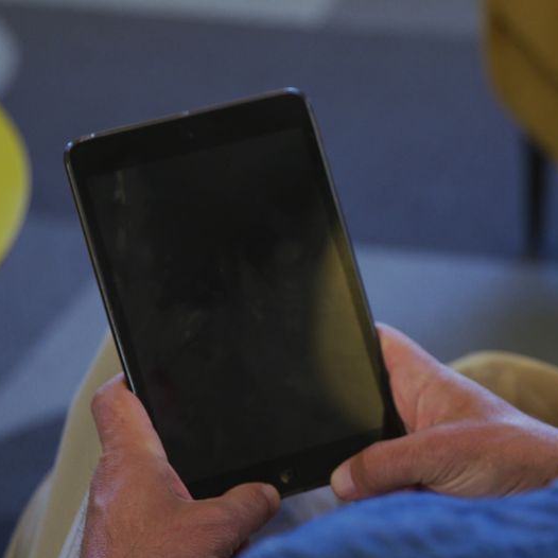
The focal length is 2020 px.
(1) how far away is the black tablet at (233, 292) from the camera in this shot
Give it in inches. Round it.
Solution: Around 42 in.
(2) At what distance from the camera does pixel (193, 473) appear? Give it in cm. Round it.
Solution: Around 104 cm.
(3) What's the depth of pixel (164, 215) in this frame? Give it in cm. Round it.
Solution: Around 106 cm.
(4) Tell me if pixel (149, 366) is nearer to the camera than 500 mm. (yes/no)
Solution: No.
